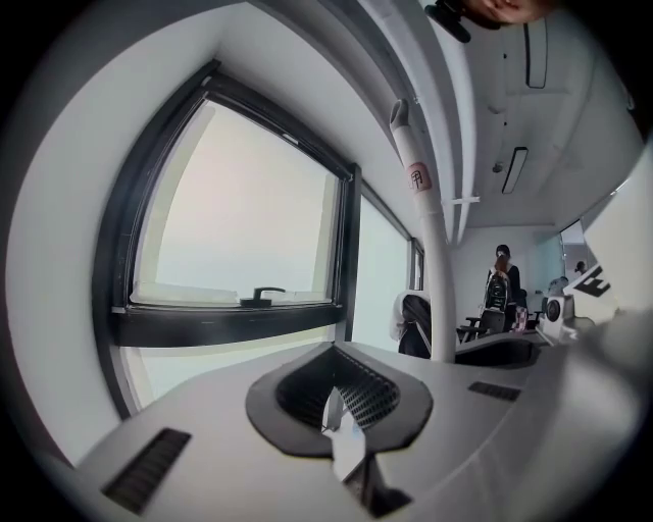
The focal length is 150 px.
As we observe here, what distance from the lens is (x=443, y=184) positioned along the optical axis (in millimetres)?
1124

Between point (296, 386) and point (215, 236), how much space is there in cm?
52.7

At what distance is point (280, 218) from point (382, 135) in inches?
25.77

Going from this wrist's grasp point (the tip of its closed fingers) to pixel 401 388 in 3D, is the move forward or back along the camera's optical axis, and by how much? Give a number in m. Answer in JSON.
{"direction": "back", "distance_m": 0.060}

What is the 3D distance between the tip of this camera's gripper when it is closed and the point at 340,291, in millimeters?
676

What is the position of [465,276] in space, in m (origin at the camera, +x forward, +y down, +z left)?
(2.533, 0.279, -2.808)

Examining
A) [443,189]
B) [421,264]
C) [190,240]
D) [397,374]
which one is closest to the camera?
[397,374]

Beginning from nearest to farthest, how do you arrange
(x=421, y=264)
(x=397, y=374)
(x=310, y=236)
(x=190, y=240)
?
(x=397, y=374) < (x=190, y=240) < (x=310, y=236) < (x=421, y=264)

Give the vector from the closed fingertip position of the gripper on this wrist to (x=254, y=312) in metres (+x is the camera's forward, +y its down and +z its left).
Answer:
(0.349, 0.107, 0.248)

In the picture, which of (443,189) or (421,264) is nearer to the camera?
(443,189)

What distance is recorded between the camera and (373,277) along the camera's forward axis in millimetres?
1238

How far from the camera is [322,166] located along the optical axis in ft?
2.402

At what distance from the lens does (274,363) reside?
0.077 m

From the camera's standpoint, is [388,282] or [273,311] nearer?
[273,311]

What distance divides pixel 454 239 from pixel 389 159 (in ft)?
8.762

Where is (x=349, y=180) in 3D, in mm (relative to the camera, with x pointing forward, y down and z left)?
(842, -488, -124)

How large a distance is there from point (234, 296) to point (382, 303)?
1.239 metres

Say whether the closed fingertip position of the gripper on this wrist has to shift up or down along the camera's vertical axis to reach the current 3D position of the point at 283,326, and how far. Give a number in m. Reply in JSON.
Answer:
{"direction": "down", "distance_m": 0.183}

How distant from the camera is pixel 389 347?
1565mm

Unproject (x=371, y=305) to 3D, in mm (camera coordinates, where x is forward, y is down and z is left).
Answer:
(1201, 343, -352)

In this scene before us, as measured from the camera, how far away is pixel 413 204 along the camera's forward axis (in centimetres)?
123.4

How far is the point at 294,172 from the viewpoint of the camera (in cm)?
66.1

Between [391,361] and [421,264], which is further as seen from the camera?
[421,264]

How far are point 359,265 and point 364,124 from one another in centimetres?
83.5

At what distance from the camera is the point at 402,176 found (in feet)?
2.988

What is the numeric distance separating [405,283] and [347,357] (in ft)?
7.238

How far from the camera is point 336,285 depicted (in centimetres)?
77.1
